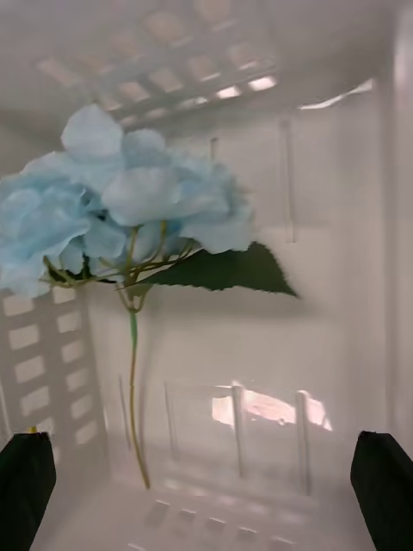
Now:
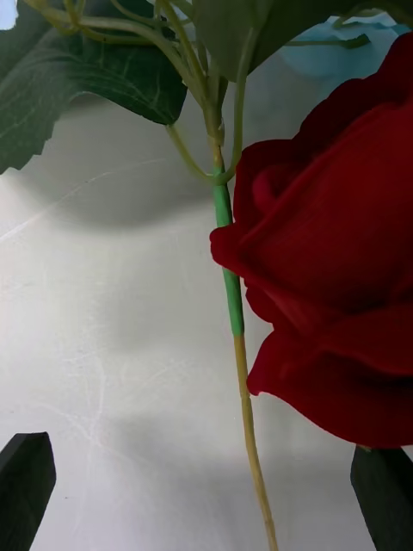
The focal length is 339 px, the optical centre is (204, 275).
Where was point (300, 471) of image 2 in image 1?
out of view
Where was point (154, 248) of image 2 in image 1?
out of view
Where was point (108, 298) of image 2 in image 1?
out of view
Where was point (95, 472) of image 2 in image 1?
out of view
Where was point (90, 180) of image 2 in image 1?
out of view
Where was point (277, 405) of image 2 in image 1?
out of view
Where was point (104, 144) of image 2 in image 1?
out of view
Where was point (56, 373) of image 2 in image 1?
out of view
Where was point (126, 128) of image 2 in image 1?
out of view
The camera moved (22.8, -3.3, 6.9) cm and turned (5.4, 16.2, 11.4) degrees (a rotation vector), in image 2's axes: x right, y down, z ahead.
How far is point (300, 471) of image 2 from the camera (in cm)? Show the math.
Same point in image 1: out of view, so can't triangulate
Depth by eye ≈ 13.4 cm
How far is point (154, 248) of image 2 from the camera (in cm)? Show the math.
Same point in image 1: out of view, so can't triangulate
Depth by eye ≈ 13.1 cm
